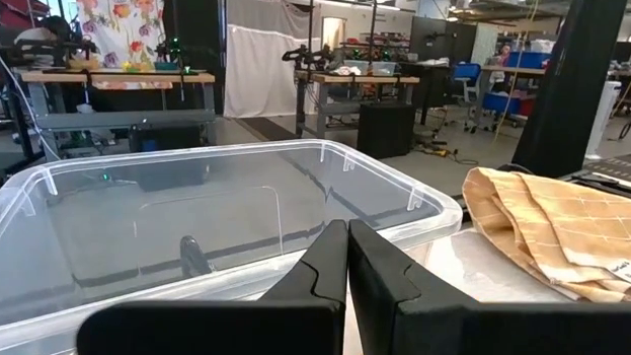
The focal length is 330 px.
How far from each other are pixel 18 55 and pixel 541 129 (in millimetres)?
4165

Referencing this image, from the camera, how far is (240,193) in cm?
30.4

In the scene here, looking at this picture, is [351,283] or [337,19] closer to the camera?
[351,283]

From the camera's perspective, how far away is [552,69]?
2736mm

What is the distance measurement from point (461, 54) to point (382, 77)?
1.616m

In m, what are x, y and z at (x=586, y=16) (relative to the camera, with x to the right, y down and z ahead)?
(2.145, -1.268, 2.549)

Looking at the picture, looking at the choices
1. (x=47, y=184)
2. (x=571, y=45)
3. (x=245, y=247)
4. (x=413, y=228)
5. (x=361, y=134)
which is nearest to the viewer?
(x=413, y=228)

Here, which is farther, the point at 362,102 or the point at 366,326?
the point at 362,102

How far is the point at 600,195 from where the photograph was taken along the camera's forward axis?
0.458 metres

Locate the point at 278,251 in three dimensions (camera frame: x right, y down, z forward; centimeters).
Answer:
(-3.7, 7.3, 32.7)

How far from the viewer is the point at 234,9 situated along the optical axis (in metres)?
4.030

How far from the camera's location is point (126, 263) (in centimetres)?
26.7

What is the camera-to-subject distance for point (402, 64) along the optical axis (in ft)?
12.571

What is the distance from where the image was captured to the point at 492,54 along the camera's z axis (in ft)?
14.664

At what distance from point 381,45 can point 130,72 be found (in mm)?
2781

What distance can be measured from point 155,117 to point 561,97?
3377 mm

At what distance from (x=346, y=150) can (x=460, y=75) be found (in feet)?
15.430

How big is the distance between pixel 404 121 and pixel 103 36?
317.8cm

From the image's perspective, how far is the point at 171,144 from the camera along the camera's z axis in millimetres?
2613

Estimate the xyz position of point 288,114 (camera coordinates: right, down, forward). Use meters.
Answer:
(-0.390, -0.904, 4.713)

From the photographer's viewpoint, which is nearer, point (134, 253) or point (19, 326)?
point (19, 326)

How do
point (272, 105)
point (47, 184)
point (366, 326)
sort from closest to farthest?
point (366, 326) → point (47, 184) → point (272, 105)

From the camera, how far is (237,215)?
305 millimetres
